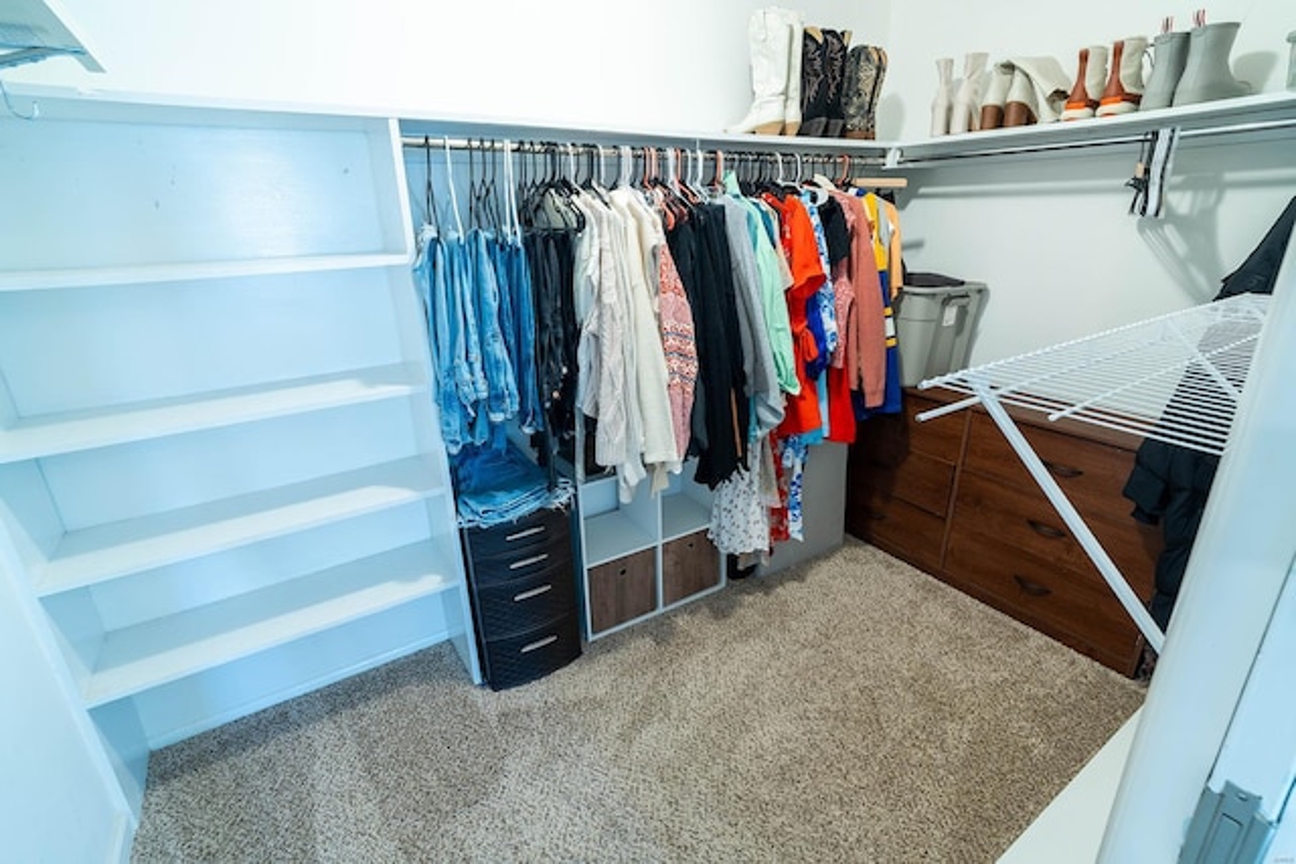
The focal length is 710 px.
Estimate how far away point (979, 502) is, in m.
2.332
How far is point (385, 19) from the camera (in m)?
1.797
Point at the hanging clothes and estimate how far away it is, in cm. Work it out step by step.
Location: (644, 344)
Edge pixels: (624, 187), (661, 490)
Apparent size = √((661 − 624)² + (490 − 187)²) = 305 px
Physical size ≈ 78.3 cm
Depth = focal length × physical size / apparent size = 710 × 78.3 / 305 = 182.3 cm
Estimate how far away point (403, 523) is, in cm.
214.9
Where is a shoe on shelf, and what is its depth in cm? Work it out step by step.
Location: (815, 83)
Edge pixels: (815, 27), (815, 136)
Apparent size = 136 − 27 = 109 px
Physical size ≈ 35.2 cm
Depth = focal length × physical size / apparent size = 710 × 35.2 / 109 = 229.3 cm
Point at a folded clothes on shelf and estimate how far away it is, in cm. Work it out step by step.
Location: (503, 486)
Edge pixels: (456, 482), (574, 492)
Apparent size = √((574 − 456)² + (492 − 482)²) = 118 px
Physical size ≈ 33.7 cm
Depth = focal length × physical size / apparent size = 710 × 33.7 / 118 = 202.8 cm
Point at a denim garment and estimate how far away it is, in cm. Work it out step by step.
Location: (440, 336)
Edge pixels: (428, 227), (454, 452)
Apparent size = √((454 − 428)² + (452 − 227)²) = 226 px
Physical size ≈ 54.8 cm
Depth = focal length × physical size / apparent size = 710 × 54.8 / 226 = 172.2 cm
